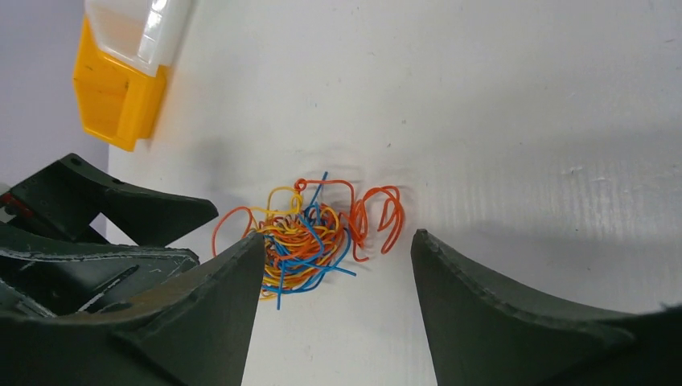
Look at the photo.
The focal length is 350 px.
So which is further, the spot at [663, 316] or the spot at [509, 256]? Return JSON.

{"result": "spot at [509, 256]"}

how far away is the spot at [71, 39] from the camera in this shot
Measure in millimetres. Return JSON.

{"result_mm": 691}

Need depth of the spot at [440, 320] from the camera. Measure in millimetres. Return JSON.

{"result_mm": 109}

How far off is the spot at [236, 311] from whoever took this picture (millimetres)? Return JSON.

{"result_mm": 108}

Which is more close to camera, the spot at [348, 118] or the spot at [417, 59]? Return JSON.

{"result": "spot at [417, 59]"}

